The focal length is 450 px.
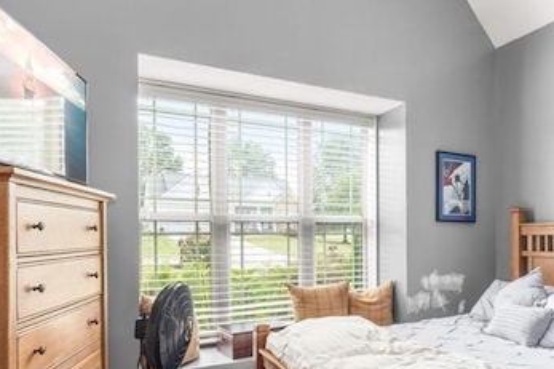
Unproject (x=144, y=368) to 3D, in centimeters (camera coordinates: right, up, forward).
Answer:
(-62, -88, 219)

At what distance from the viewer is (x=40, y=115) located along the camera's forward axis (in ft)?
6.44

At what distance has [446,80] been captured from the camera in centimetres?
348

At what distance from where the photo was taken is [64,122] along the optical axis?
215 cm

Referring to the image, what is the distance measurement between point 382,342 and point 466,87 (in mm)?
2415

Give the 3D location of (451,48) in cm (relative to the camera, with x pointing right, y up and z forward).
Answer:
(139, 107, 351)

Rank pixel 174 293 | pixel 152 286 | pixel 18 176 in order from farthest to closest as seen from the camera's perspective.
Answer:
pixel 152 286 → pixel 174 293 → pixel 18 176

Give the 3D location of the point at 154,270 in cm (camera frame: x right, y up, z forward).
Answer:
(-76, -57, 301)

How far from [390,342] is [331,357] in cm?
33

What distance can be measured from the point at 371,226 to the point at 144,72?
194 centimetres

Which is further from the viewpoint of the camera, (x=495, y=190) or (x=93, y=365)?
(x=495, y=190)

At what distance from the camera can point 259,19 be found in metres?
2.98

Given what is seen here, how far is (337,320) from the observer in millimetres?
2281

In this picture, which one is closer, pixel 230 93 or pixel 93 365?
pixel 93 365

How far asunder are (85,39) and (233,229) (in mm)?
1382

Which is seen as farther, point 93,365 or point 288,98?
point 288,98

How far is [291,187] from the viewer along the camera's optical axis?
340cm

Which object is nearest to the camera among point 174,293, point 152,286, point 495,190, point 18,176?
point 18,176

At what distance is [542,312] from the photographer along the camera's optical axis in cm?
215

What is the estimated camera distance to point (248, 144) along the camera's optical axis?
331 centimetres

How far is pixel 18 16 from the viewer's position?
256cm

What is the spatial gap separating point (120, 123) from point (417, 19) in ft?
7.36

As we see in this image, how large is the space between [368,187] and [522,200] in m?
1.24
